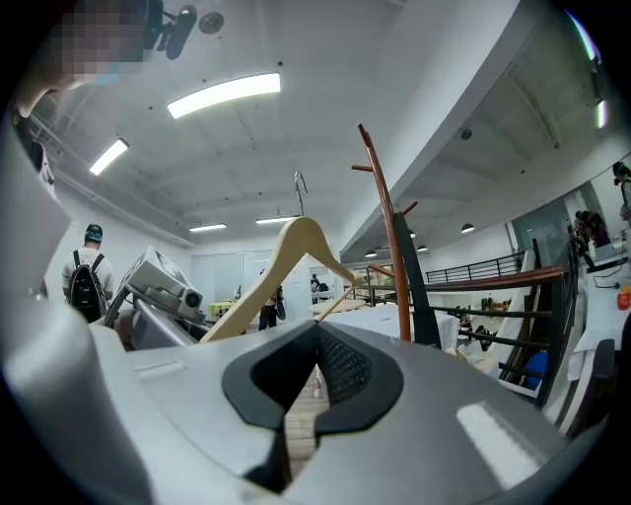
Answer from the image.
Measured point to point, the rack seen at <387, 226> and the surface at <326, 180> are 3.6 m apart.
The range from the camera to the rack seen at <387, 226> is 0.4 m.
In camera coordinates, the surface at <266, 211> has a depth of 4.6 m.
